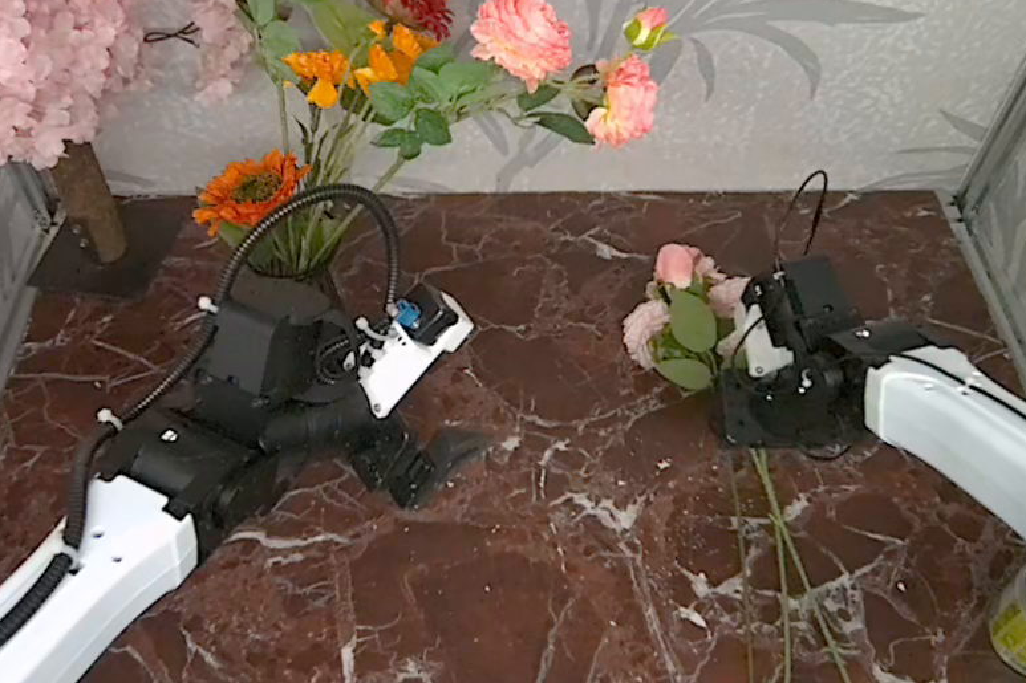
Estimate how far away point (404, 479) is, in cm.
69.4
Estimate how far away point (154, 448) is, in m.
0.559
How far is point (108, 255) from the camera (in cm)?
115.3
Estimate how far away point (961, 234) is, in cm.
123.3
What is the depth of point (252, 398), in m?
0.590
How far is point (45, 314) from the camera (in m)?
1.128
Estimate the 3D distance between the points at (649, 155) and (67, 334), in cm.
73.1
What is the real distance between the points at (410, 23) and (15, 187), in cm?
65.0
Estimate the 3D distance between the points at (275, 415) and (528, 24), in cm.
33.2
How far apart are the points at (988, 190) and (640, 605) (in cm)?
72.4
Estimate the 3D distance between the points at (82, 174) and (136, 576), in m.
0.663
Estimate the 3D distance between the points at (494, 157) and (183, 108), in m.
0.383
